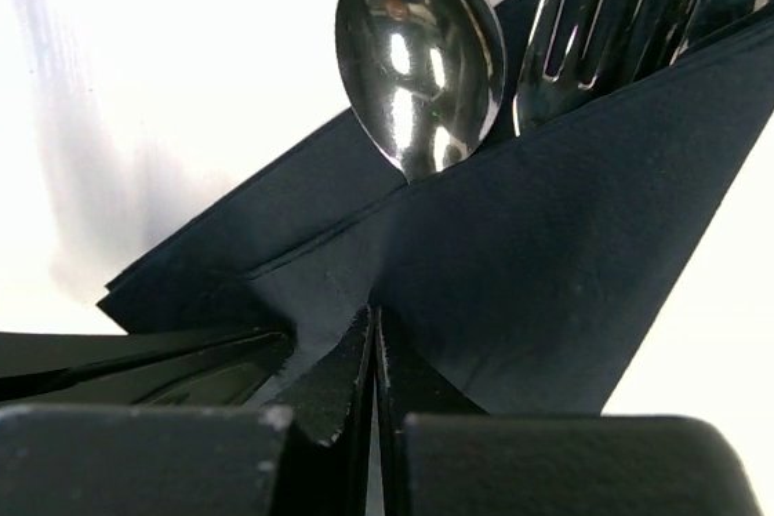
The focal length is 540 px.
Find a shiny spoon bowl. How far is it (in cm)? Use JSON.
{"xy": [421, 53], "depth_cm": 11.1}
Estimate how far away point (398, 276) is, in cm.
14.6
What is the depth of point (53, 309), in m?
0.21
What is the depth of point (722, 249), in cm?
11.7
